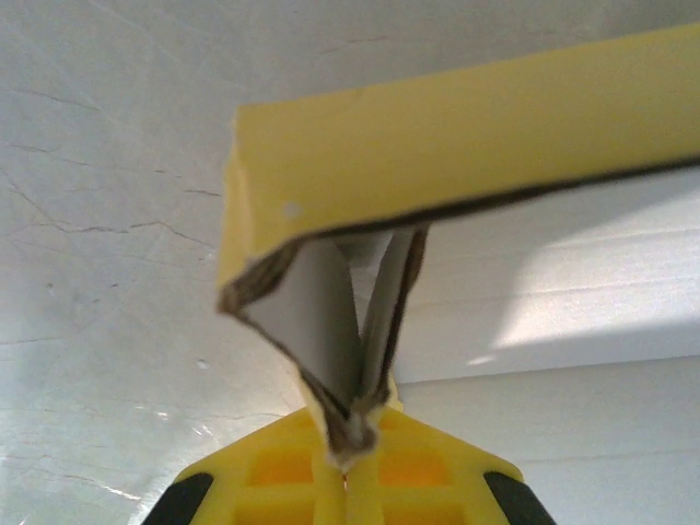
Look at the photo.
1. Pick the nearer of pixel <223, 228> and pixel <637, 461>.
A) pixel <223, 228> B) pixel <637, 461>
A) pixel <223, 228>
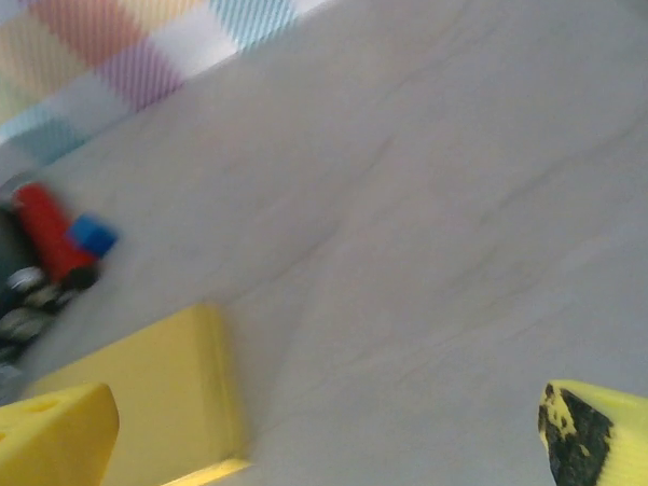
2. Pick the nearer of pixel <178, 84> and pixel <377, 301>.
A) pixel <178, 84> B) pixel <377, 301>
B) pixel <377, 301>
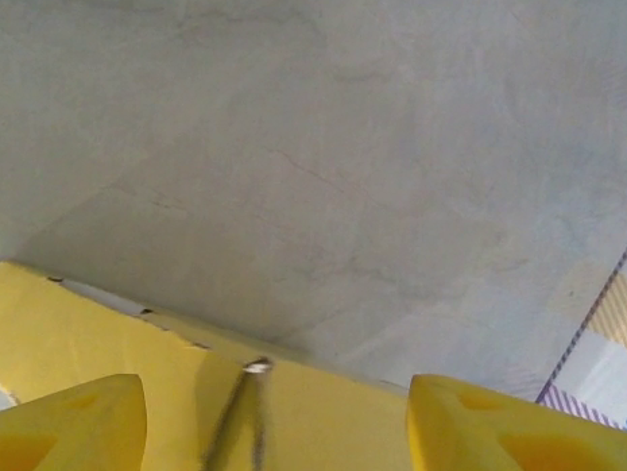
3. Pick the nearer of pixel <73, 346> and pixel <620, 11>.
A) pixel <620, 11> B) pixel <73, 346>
B) pixel <73, 346>
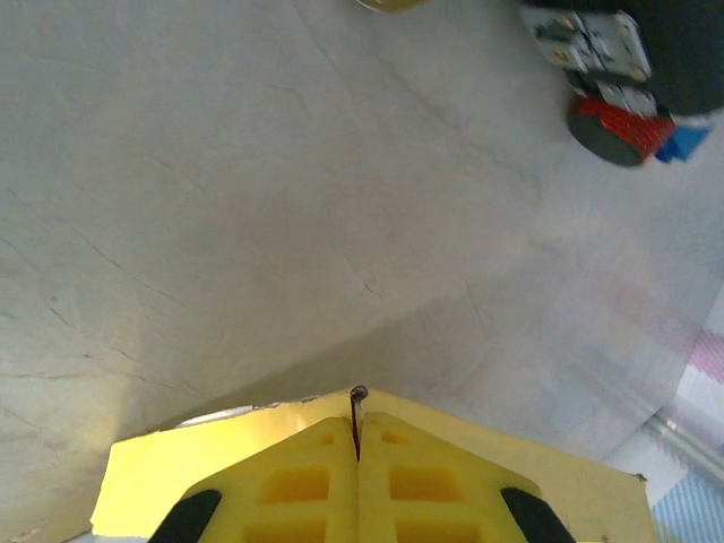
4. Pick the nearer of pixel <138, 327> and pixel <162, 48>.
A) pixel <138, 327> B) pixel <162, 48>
B) pixel <162, 48>
